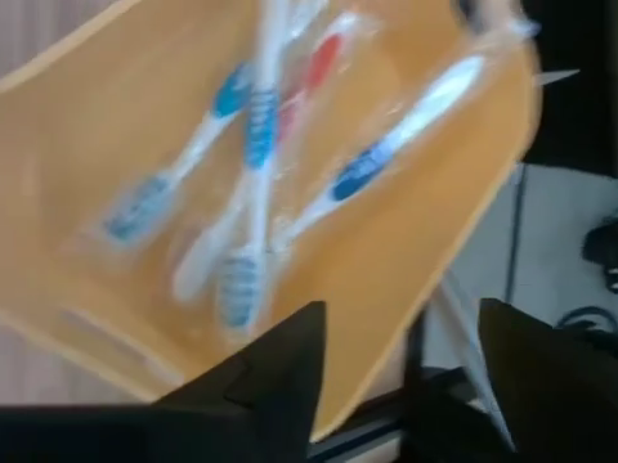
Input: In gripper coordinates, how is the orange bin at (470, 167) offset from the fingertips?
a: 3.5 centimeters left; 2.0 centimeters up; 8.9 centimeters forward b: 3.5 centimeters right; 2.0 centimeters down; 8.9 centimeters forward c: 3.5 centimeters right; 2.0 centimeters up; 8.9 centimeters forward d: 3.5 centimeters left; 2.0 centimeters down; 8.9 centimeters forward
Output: c
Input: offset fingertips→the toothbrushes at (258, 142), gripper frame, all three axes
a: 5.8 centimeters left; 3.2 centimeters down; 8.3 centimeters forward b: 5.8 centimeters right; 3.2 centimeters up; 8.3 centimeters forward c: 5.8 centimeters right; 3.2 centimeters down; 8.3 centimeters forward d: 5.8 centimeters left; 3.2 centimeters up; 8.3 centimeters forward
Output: d
